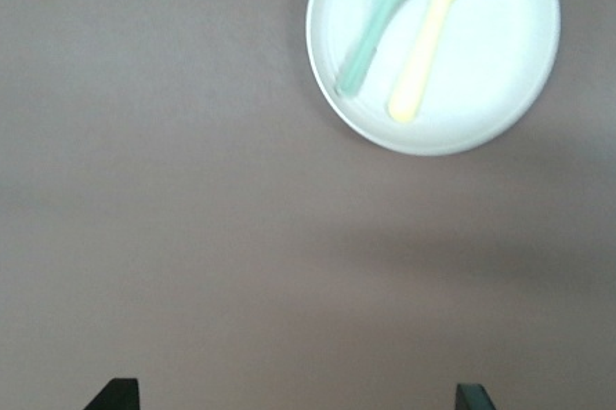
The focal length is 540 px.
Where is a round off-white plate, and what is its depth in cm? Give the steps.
Pixel: (500, 26)
Edges: (305, 24), (560, 24)
Span in pixels = 560 - 305 = 255 px
Actual span ≈ 20.3 cm
Depth = focal length · actual span / span in pixels = 540 · 20.3 / 255 = 43.0 cm
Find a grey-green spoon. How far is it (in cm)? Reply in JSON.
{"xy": [387, 0], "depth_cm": 42.9}
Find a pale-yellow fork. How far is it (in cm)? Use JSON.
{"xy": [432, 26], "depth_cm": 44.1}
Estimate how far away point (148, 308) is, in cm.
51.1
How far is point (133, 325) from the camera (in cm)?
51.5
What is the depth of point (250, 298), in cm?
50.3
